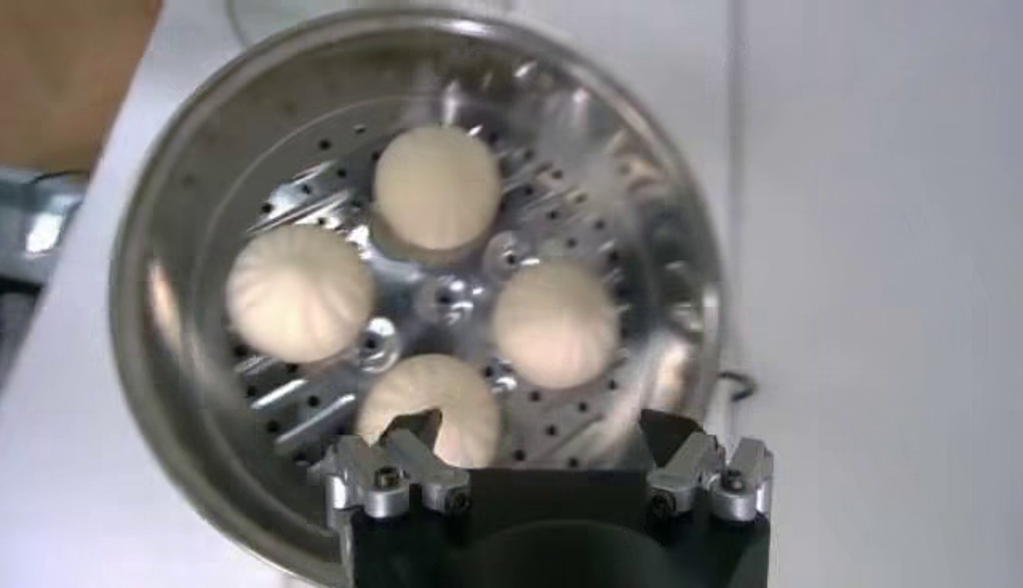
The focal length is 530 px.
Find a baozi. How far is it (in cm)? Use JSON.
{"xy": [437, 184], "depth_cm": 30.0}
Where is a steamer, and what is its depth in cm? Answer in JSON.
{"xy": [176, 208], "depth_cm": 26.2}
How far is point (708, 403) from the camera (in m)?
0.27
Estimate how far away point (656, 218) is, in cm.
31.8
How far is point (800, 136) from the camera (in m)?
0.56
